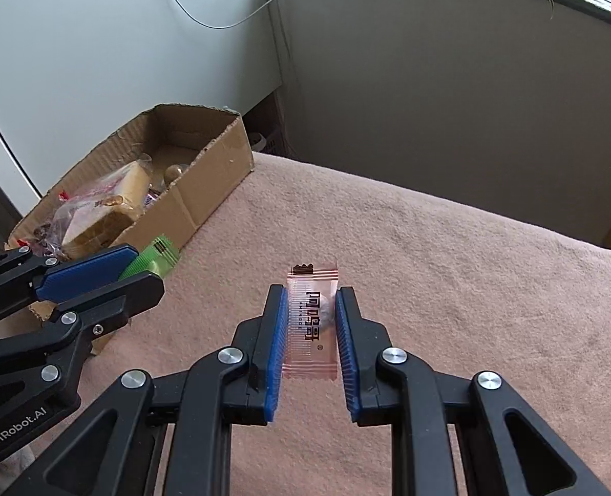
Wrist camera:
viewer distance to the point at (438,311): 0.207 m.
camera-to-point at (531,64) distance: 0.407 m.
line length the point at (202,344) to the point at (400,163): 0.694 m.
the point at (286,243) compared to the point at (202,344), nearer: The point at (202,344).
